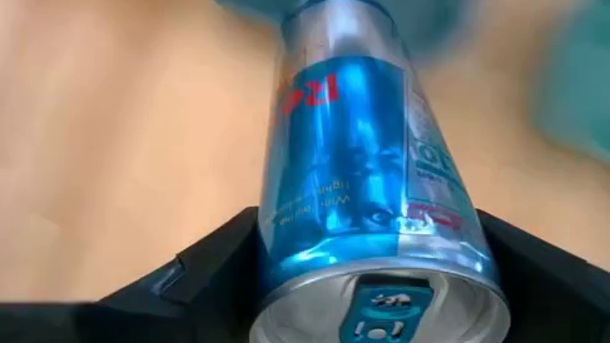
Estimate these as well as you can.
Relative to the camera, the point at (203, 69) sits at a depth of 33.3 cm.
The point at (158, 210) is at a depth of 33.1 cm.
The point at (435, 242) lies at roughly 6.9 cm from the camera.
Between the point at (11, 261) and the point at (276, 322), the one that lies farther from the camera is the point at (11, 261).
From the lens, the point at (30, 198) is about 33.5 cm away.
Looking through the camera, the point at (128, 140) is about 33.4 cm away.
